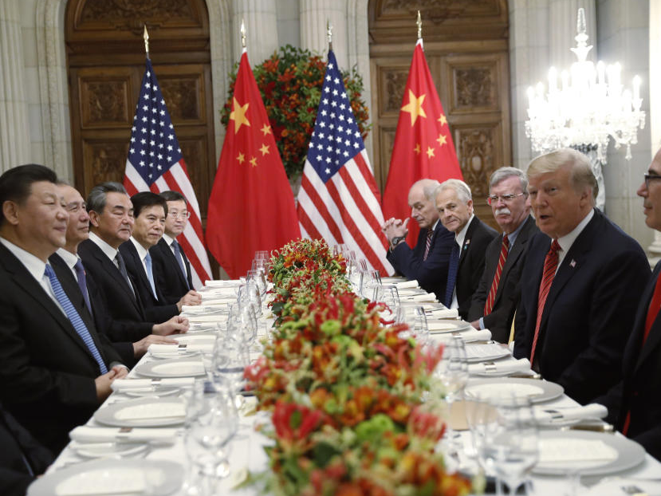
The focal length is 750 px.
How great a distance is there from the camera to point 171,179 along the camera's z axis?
7.35 metres

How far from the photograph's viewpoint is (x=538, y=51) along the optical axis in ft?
26.9

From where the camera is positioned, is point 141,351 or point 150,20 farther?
point 150,20

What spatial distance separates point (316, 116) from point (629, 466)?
19.9ft

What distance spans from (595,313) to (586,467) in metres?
1.38

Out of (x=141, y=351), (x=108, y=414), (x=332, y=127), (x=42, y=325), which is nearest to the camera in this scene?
(x=108, y=414)

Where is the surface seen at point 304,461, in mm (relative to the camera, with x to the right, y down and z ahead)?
(-41, 345, 1215)

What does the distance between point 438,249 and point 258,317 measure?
2406 millimetres

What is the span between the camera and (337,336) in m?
1.77

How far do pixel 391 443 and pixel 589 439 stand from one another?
842mm

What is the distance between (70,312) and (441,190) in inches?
114

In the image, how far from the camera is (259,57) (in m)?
7.75

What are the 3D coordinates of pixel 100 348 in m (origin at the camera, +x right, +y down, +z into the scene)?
(-1.03, 0.45, 3.37)

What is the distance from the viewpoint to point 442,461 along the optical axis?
1.15 m

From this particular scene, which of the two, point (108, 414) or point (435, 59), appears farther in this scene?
point (435, 59)

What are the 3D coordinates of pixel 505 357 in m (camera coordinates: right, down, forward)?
(0.65, 0.41, 2.81)

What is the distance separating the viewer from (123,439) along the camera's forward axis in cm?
198

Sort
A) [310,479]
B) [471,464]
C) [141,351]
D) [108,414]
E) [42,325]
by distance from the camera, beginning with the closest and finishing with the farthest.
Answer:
[310,479] < [471,464] < [108,414] < [42,325] < [141,351]

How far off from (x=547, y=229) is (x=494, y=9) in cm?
590

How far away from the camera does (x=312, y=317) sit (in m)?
1.89

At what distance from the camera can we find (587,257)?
9.85ft

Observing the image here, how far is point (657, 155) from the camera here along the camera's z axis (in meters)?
2.53

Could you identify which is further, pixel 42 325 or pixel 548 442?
pixel 42 325
